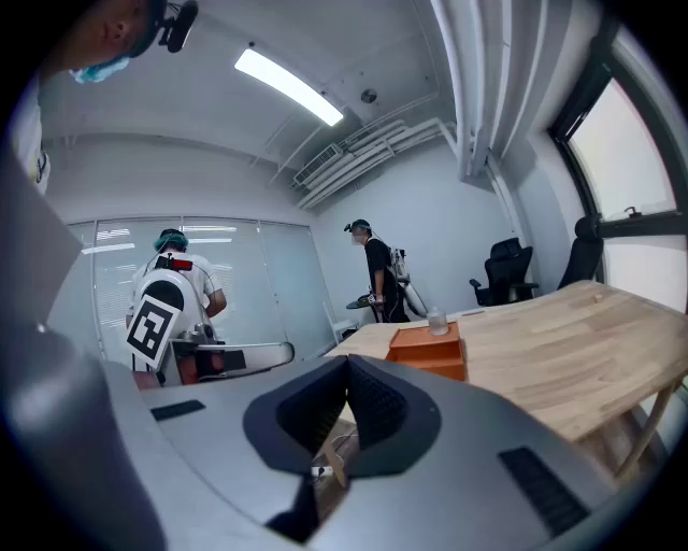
shallower of the surface at (248, 153) and the surface at (441, 405):
The surface at (441, 405)
depth to the surface at (275, 238):
2.5 m
range delta the surface at (358, 246) minus the surface at (472, 215):
1.0 m
est. distance the surface at (248, 153) to the surface at (275, 238):
1.4 m
distance camera to the surface at (390, 236):
2.5 m
